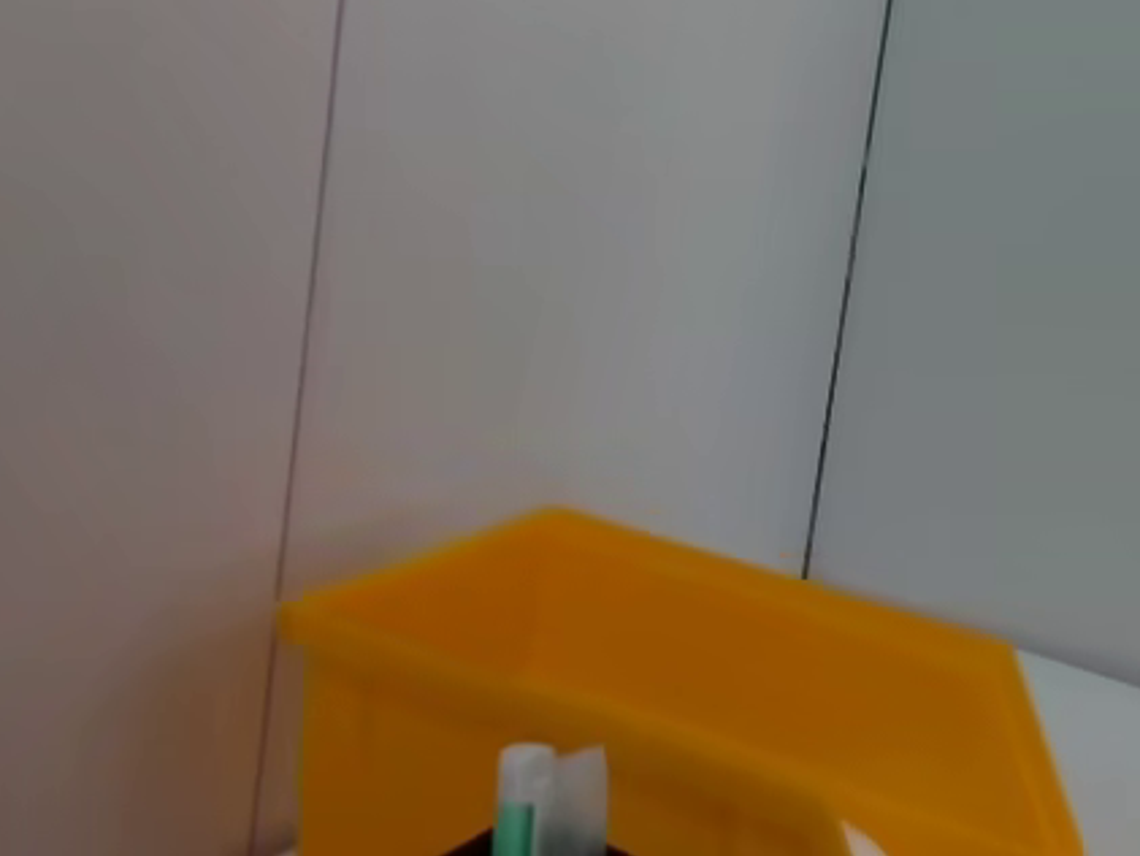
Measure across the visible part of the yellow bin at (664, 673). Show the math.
Physical size ≈ 21.9 cm
Edges: (307, 685), (1024, 685)
Size in pixels = 1024 − 307 = 717 px
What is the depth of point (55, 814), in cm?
49.0
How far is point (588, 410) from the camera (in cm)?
69.2
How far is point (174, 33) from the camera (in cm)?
47.5
